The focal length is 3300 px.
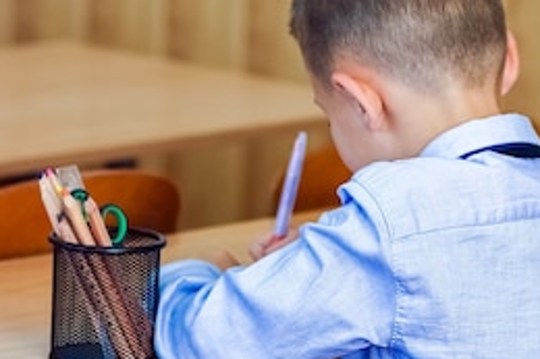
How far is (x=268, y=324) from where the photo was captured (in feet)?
10.3

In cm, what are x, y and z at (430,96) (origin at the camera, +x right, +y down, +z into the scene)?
(16, -8, 330)

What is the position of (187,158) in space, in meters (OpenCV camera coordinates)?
(-0.17, -0.04, 6.71)

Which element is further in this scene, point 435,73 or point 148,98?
point 148,98

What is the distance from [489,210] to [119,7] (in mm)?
3690

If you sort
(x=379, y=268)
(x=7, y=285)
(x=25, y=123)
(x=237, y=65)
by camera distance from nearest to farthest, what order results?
(x=379, y=268) → (x=7, y=285) → (x=25, y=123) → (x=237, y=65)

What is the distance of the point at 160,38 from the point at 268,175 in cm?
42

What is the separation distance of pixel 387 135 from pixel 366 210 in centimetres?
22

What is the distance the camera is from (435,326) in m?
3.14

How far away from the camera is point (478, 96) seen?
3330 millimetres

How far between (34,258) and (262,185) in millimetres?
2574

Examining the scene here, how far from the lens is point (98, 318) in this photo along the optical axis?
322 centimetres

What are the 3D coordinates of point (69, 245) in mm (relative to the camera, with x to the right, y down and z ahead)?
(-193, 64, 3185)

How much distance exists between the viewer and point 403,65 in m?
3.29

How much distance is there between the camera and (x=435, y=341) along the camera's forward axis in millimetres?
3150

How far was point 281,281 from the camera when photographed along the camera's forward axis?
312cm

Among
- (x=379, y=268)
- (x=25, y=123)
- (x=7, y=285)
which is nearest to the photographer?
(x=379, y=268)

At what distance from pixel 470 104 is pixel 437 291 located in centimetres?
26

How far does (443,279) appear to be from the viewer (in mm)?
3140

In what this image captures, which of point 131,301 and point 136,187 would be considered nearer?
point 131,301

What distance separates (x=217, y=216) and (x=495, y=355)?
347 cm

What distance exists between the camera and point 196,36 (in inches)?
261

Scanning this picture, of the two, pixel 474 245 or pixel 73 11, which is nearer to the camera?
pixel 474 245
